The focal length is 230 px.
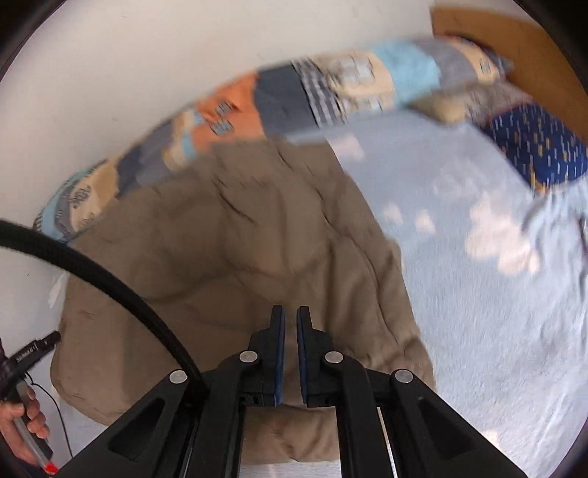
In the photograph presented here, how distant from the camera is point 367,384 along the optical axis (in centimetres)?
5.9

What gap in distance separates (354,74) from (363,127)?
129 millimetres

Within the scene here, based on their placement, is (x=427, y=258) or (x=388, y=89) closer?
(x=427, y=258)

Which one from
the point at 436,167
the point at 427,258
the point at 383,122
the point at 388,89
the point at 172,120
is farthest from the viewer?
the point at 172,120

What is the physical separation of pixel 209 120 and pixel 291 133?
0.682 feet

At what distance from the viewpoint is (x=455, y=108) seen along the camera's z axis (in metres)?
0.35

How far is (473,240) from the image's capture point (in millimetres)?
202

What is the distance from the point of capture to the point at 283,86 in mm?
409

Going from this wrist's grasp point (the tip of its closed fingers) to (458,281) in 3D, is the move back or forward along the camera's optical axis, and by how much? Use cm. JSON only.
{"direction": "forward", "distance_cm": 5.5}

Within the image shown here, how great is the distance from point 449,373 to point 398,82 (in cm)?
51.9

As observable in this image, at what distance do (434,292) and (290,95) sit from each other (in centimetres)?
47.6

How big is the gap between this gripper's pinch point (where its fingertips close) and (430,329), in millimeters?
139

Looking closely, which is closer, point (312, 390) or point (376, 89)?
point (312, 390)

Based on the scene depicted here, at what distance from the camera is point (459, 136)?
330 mm

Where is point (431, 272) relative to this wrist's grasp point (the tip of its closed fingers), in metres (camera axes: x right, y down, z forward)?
(0.147, -0.015, 0.072)

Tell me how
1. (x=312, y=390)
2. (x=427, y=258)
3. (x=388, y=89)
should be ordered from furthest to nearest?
(x=388, y=89)
(x=427, y=258)
(x=312, y=390)

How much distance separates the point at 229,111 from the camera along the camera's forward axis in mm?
444

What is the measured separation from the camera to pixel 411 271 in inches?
8.30

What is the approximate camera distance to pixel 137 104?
66.5cm

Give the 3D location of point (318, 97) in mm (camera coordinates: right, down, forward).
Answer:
(62, -344, 410)

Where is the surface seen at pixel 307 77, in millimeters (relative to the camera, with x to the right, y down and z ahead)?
(38, -394, 393)

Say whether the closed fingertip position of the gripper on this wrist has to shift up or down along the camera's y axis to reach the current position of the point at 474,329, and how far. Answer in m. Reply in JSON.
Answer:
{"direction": "down", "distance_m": 0.036}

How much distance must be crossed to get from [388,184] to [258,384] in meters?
0.32

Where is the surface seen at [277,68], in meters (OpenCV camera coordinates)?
(-0.041, -0.612, 0.562)

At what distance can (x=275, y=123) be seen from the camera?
1.492 feet

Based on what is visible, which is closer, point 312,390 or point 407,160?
point 312,390

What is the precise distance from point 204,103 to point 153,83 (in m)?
0.51
